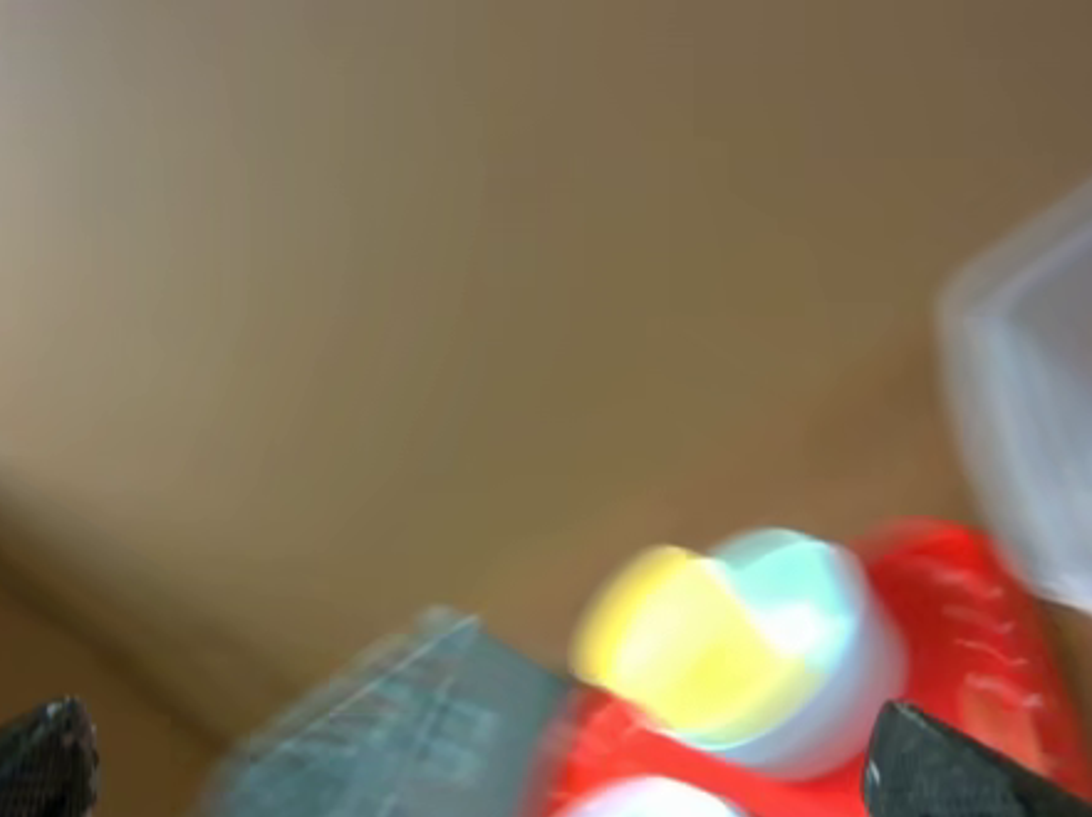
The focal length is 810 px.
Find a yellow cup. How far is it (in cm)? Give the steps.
Location: (672, 647)
Edges: (636, 704), (744, 607)
Apparent size = sqrt((744 - 636)^2 + (704 - 607)^2) = 145 px
Physical size ≈ 6.5 cm
Depth = focal length * physical size / apparent size = 810 * 6.5 / 145 = 36.3 cm
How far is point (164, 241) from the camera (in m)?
0.722
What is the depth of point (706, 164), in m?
0.547
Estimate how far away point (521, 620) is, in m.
0.782
